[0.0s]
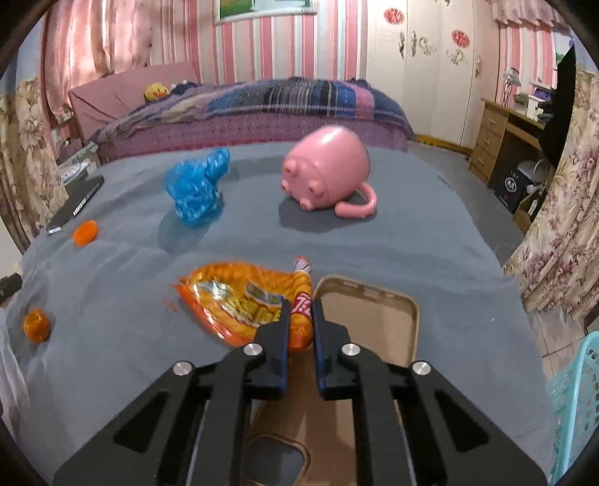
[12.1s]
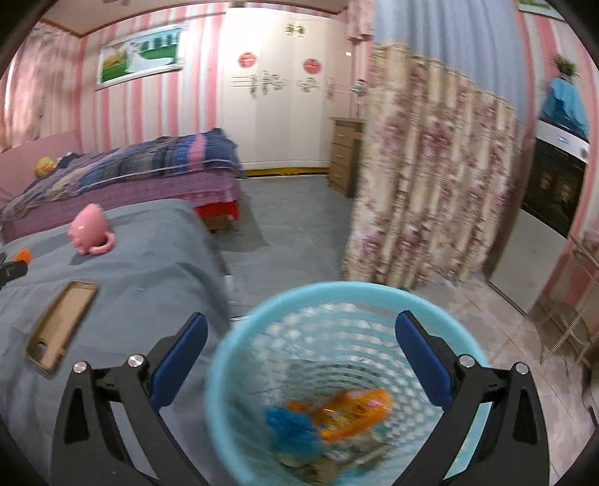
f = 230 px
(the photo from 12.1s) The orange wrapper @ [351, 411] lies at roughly 248mm from the camera.
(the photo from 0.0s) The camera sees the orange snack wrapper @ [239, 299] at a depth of 143mm.
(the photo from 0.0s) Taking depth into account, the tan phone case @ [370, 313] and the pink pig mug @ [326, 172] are 128mm apart.
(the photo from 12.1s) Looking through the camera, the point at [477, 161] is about 690mm away.
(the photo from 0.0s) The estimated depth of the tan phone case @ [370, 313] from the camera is 144mm.
